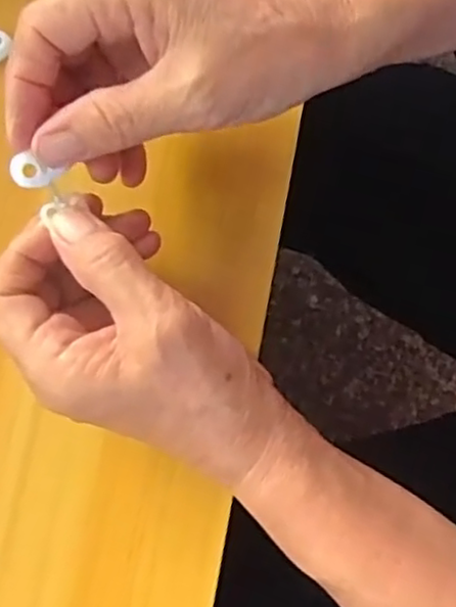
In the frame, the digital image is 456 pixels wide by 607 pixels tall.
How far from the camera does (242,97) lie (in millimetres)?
248

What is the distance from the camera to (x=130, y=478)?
12.53 inches

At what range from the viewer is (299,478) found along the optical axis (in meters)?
0.268

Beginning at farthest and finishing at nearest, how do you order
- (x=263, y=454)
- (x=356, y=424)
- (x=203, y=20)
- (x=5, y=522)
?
1. (x=356, y=424)
2. (x=5, y=522)
3. (x=263, y=454)
4. (x=203, y=20)

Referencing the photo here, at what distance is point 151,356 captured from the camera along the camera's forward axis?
25.0 centimetres

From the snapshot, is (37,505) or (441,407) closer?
(37,505)

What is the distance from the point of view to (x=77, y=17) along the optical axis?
0.241 meters

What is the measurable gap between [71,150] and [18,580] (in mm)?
188

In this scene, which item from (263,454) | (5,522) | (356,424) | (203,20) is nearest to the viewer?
(203,20)

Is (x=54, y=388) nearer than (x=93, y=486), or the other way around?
(x=54, y=388)

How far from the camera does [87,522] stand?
0.316 metres

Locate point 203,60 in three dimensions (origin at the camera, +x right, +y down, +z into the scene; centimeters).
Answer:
(-0.8, -8.6, 24.0)

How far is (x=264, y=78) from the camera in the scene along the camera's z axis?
0.248 meters

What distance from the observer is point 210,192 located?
32.8 centimetres

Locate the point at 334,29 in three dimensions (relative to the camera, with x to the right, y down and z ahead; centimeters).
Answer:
(4.0, -10.2, 25.0)

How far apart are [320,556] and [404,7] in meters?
0.212

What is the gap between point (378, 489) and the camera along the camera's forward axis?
289 millimetres

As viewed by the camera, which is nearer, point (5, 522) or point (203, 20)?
point (203, 20)

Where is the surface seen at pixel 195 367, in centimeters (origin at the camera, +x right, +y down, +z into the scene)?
(-1.1, 2.3, 25.3)

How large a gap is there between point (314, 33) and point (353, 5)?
0.020 metres

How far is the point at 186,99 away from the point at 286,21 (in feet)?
0.151
